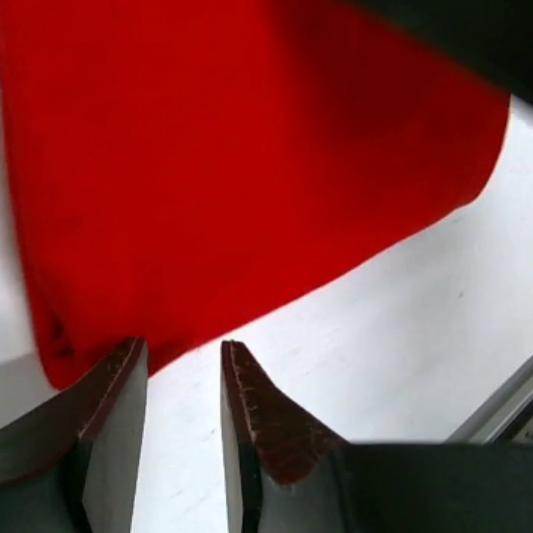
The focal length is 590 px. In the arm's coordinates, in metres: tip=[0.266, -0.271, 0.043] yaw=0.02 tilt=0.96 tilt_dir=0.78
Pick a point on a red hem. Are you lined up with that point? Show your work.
Red hem: at (172, 348)
Going straight down, the gripper lands at: (118, 328)
Gap right in the picture ≈ 0.022 m
Gap up in the picture ≈ -0.012 m
Picture right, in the arm's axes = (cos(yaw), sin(yaw)) = (cos(0.02), sin(0.02)) = (1.000, 0.020)
Picture up, in the arm's axes = (-sin(yaw), cos(yaw)) = (-0.020, 1.000)
Move = gap right × picture right + gap up × picture up = 0.022 × (1.000, 0.020) + (-0.012) × (-0.020, 1.000) = (0.022, -0.012) m
Target = tip + move = (0.266, -0.271) + (0.022, -0.012) = (0.288, -0.283) m
Length of the move = √(0.022² + (-0.012)²) = 0.025 m
Lined up (within 0.02 m)? 0.025 ≥ 0.02, so no
